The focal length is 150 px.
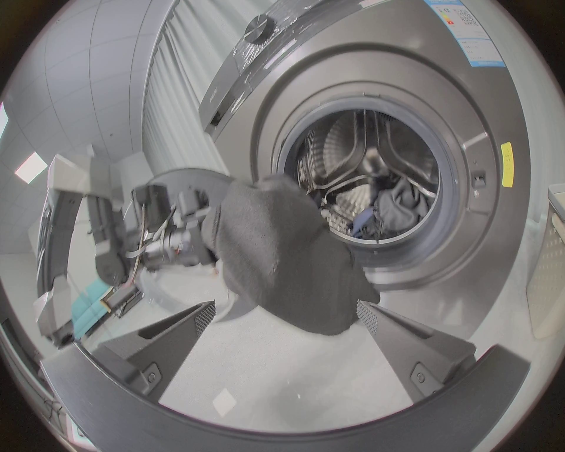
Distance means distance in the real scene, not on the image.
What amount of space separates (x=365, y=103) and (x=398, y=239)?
0.894ft

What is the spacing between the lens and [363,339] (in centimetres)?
39.2

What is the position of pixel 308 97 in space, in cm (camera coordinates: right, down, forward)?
(3.9, -19.5, 18.8)

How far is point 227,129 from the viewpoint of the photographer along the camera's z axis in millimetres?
308

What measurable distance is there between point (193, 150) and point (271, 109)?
1533 mm

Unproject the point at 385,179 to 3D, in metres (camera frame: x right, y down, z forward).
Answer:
(0.323, -0.146, 0.414)

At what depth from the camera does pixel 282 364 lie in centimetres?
42.8

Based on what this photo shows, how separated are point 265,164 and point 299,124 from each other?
0.404ft

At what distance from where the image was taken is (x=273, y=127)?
0.834 ft

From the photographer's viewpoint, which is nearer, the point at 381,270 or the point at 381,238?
the point at 381,270

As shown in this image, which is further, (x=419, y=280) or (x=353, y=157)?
(x=353, y=157)

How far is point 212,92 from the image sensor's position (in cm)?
26.6

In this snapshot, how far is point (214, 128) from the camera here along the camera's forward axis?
1.092 feet

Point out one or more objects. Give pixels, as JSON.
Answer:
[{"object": "garment", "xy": [276, 259]}]

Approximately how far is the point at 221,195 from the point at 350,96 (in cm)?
29.5

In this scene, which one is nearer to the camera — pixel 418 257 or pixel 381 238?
pixel 418 257

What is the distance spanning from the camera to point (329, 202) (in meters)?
0.604

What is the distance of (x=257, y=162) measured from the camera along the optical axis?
0.326 m
